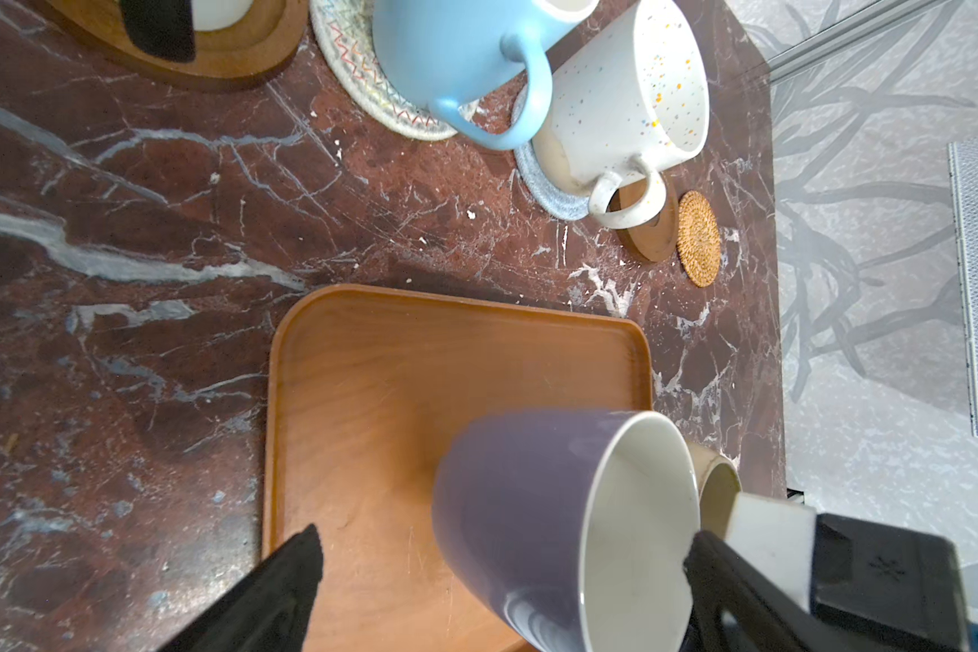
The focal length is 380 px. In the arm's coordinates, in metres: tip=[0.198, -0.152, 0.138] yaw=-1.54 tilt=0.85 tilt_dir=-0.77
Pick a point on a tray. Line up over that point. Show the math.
Tray: pixel (393, 365)
Where the gripper would land: (339, 464)
Error right in the picture ≈ 0.028 m
Error up in the picture ≈ 0.047 m
Picture right, in the arm's axes = (cos(yaw), sin(yaw)) = (cos(-1.54), sin(-1.54)) = (0.031, -1.000)
Picture up, in the arm's axes = (-sin(yaw), cos(yaw)) = (1.000, 0.031)
Move = error right × picture right + error up × picture up = 0.028 × (0.031, -1.000) + 0.047 × (1.000, 0.031) = (0.048, -0.027) m
New position = tip + move = (0.198, -0.152) + (0.048, -0.027) = (0.246, -0.179) m
Length of the move = √(0.048² + (-0.027)²) = 0.055 m
Lined up already (within 0.02 m)? 0.055 ≥ 0.02, so no
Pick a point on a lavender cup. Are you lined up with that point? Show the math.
Lavender cup: pixel (567, 509)
Where the gripper would land: (339, 464)
Error right in the picture ≈ 0.030 m
Error up in the picture ≈ 0.003 m
Picture right, in the arm's axes = (cos(yaw), sin(yaw)) = (cos(-1.54), sin(-1.54)) = (0.031, -1.000)
Picture up, in the arm's axes = (-sin(yaw), cos(yaw)) = (1.000, 0.031)
Move = error right × picture right + error up × picture up = 0.030 × (0.031, -1.000) + 0.003 × (1.000, 0.031) = (0.004, -0.030) m
New position = tip + move = (0.198, -0.152) + (0.004, -0.030) = (0.202, -0.182) m
Length of the move = √(0.004² + (-0.030)²) = 0.030 m
Lined up (within 0.02 m)? 0.030 ≥ 0.02, so no
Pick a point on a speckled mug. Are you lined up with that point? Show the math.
Speckled mug: pixel (626, 120)
Where the gripper would land: (339, 464)
Error right in the picture ≈ 0.130 m
Error up in the picture ≈ 0.179 m
Picture right, in the arm's axes = (cos(yaw), sin(yaw)) = (cos(-1.54), sin(-1.54)) = (0.031, -1.000)
Picture up, in the arm's axes = (-sin(yaw), cos(yaw)) = (1.000, 0.031)
Move = error right × picture right + error up × picture up = 0.130 × (0.031, -1.000) + 0.179 × (1.000, 0.031) = (0.183, -0.124) m
New position = tip + move = (0.198, -0.152) + (0.183, -0.124) = (0.381, -0.276) m
Length of the move = √(0.183² + (-0.124)²) = 0.221 m
Lined up (within 0.02 m)? 0.221 ≥ 0.02, so no
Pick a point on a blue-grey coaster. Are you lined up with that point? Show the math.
Blue-grey coaster: pixel (555, 201)
Where the gripper would land: (339, 464)
Error right in the picture ≈ 0.156 m
Error up in the picture ≈ 0.168 m
Picture right, in the arm's axes = (cos(yaw), sin(yaw)) = (cos(-1.54), sin(-1.54)) = (0.031, -1.000)
Picture up, in the arm's axes = (-sin(yaw), cos(yaw)) = (1.000, 0.031)
Move = error right × picture right + error up × picture up = 0.156 × (0.031, -1.000) + 0.168 × (1.000, 0.031) = (0.173, -0.151) m
New position = tip + move = (0.198, -0.152) + (0.173, -0.151) = (0.371, -0.303) m
Length of the move = √(0.173² + (-0.151)²) = 0.230 m
Lined up (within 0.02 m)? 0.230 ≥ 0.02, so no
